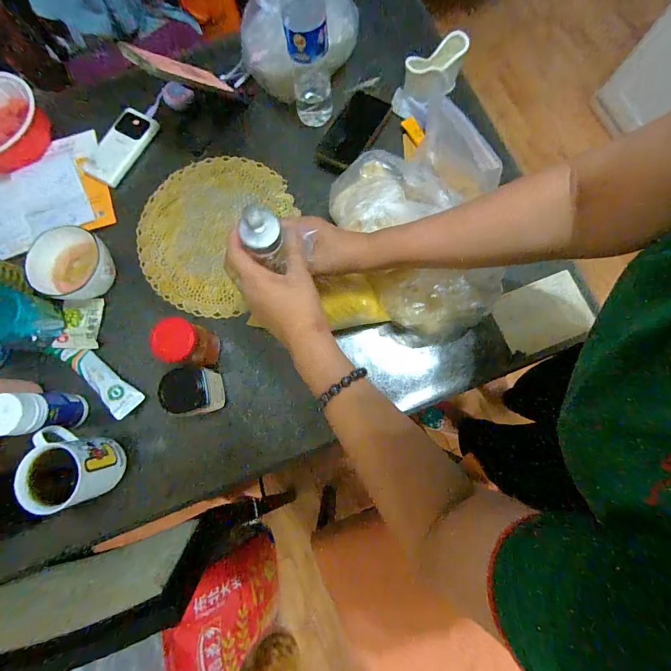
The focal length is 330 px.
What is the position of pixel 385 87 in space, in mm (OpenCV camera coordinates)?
(95, -470, 634)

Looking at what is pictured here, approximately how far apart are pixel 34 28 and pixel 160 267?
138.2 centimetres

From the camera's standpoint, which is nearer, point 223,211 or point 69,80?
point 223,211

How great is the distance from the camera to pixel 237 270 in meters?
0.348

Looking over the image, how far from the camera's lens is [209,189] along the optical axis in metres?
0.599

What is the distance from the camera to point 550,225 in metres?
0.334

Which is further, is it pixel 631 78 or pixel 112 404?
pixel 631 78

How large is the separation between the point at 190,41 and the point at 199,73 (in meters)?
0.908

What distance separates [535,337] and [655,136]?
12.69 inches

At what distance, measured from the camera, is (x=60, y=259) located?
0.526 meters

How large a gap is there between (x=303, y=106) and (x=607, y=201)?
0.504 metres

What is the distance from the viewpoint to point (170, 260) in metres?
0.572

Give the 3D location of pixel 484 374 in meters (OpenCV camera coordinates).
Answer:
(0.233, 0.061, 0.522)

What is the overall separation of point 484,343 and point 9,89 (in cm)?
94.6

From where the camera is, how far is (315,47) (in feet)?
1.575

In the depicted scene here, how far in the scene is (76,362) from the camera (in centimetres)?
52.3

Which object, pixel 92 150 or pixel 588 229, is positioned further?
pixel 92 150

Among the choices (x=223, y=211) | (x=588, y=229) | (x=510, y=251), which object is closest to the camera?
(x=588, y=229)

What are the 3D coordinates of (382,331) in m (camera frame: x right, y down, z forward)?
(0.075, -0.007, 0.537)

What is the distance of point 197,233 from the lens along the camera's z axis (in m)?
0.584

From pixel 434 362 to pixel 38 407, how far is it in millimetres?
557

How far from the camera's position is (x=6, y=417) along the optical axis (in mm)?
422

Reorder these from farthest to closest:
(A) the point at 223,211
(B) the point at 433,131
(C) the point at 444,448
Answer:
(C) the point at 444,448, (A) the point at 223,211, (B) the point at 433,131
